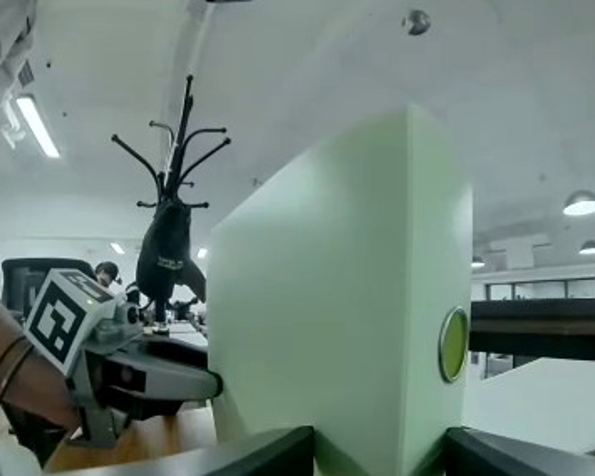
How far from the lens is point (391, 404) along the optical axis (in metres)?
0.070

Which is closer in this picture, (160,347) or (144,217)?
(160,347)

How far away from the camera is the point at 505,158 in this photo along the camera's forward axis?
3.100 meters

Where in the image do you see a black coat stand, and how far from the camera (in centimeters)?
(173, 200), 77.1 centimeters

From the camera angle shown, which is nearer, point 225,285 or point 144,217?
point 225,285

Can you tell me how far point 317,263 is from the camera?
10.9cm

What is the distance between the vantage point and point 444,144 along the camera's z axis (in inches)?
3.86

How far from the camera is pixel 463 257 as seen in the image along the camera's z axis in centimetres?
9.1

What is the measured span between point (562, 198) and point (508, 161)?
1576 mm

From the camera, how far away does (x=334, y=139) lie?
0.116m

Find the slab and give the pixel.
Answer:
(339, 332)

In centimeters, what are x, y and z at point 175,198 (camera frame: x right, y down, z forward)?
(-36.7, -12.6, 79.1)

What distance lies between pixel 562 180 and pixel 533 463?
519.5 centimetres

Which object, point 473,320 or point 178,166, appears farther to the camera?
point 178,166

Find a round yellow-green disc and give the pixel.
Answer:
(455, 344)

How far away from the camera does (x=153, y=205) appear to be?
0.833 meters

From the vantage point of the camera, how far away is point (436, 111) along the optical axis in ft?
9.603

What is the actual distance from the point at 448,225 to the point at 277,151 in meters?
4.333

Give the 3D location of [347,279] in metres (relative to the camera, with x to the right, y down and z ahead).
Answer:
(0.019, 0.015, 0.095)

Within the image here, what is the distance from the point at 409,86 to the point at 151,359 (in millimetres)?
3459
